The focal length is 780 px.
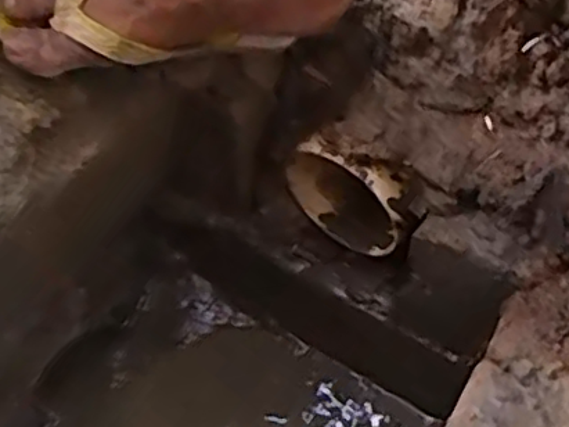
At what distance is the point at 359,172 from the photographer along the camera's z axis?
0.58 meters

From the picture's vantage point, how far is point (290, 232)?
2.287 ft

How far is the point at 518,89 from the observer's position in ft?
1.72

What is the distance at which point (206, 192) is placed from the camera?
704 millimetres

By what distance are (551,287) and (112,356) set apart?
0.49 metres

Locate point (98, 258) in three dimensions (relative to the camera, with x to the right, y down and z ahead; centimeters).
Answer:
(-16.9, 4.1, 71.5)

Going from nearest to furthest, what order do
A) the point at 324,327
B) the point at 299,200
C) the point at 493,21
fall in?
the point at 493,21 < the point at 299,200 < the point at 324,327

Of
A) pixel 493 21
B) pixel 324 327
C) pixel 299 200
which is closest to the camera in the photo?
pixel 493 21

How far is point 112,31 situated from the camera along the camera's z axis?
50.5 cm

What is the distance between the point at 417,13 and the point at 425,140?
89 mm

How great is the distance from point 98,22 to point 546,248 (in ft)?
1.07

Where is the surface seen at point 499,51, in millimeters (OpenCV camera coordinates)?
(145, -108, 529)

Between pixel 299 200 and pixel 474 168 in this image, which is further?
pixel 299 200

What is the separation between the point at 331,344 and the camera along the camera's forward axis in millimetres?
807

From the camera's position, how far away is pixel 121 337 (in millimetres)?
831

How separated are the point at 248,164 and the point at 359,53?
0.14 m

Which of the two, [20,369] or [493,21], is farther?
[20,369]

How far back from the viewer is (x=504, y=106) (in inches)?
20.79

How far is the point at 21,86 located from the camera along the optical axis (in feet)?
1.74

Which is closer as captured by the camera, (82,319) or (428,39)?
(428,39)

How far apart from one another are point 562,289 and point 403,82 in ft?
0.60

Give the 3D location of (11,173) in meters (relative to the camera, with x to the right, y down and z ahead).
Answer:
(-0.176, -0.025, 0.515)

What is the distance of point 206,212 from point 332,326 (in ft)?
0.63
